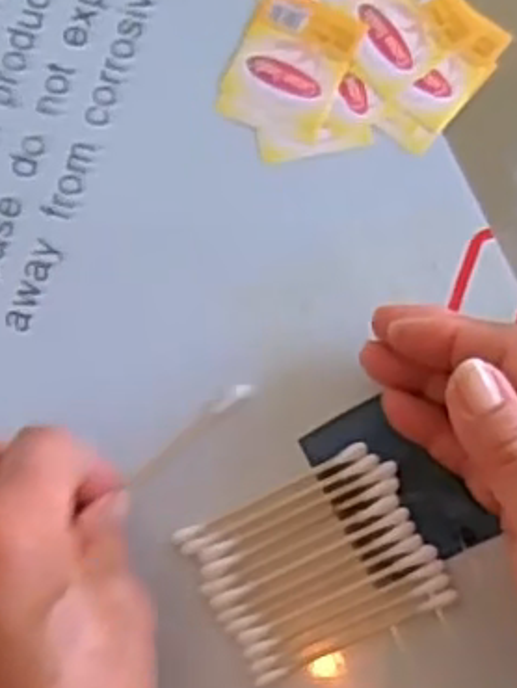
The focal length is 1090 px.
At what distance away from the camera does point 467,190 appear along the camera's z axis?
1.248ft

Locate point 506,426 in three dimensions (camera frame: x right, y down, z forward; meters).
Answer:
(0.068, 0.023, 0.297)

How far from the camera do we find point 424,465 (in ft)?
1.184

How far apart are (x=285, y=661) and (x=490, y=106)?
20.2 cm

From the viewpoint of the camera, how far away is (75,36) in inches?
16.28

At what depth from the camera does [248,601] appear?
1.186 ft

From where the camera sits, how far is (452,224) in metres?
0.380

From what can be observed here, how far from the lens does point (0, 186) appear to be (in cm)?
40.8

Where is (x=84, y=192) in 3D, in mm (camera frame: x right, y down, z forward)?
(-62, -54, 402)

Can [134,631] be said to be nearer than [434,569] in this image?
Yes

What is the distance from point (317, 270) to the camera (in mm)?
390

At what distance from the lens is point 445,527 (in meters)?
0.358

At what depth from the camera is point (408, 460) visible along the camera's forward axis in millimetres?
362

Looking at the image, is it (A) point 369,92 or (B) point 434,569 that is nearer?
(B) point 434,569

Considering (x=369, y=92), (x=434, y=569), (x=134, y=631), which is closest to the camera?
(x=134, y=631)

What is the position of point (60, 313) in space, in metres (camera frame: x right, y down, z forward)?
(-0.071, -0.010, 0.398)

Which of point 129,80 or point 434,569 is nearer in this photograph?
point 434,569

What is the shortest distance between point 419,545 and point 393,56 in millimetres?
171

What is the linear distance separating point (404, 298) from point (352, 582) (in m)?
0.099

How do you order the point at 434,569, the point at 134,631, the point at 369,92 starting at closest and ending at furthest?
the point at 134,631, the point at 434,569, the point at 369,92

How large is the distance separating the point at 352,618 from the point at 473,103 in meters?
0.182

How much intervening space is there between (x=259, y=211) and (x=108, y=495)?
4.51 inches

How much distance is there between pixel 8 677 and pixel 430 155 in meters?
0.222
